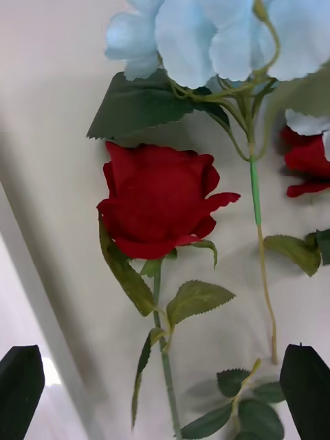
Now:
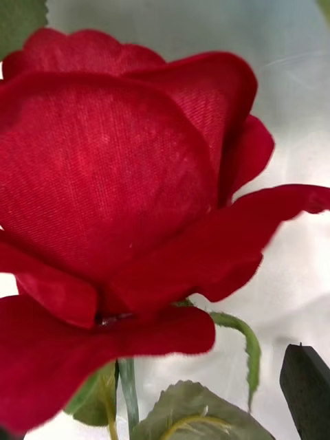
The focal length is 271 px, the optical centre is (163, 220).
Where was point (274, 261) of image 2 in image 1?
[220, 228]
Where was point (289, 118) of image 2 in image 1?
[224, 158]
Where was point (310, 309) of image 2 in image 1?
[238, 252]
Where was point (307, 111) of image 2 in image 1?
[233, 155]
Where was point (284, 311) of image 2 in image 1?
[226, 254]
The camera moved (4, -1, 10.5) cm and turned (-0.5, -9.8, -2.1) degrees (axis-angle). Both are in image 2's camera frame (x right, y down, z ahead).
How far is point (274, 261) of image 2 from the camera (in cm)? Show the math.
Same point in image 1: (220, 228)
Lens distortion: small
Without the rotation = (220, 228) rotated by (0.5, 9.8, 2.1) degrees = (270, 229)
Disparity in y = 229 − 261 = -32 px
Pixels from centre = 229 − 220 = 9 px
Depth = (focal length × move down − pixels from centre × move ahead) / disparity = (271 × (-1) − 9 × 10.5) / (-32) = (-271 − 94.5) / (-32) = -365.5 / (-32) = 11.4 cm
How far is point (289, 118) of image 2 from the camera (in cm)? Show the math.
Same point in image 1: (224, 158)
Lens distortion: small
Without the rotation = (224, 158) rotated by (0.5, 9.8, 2.1) degrees = (278, 155)
Disparity in y = 155 − 118 = 37 px
Pixels from centre = 155 − 220 = -65 px
Depth = (focal length × move down − pixels from centre × move ahead) / disparity = (271 × (-1) − (-65) × 10.5) / 37 = (-271 − (-682.5)) / 37 = 411.5 / 37 = 11.1 cm
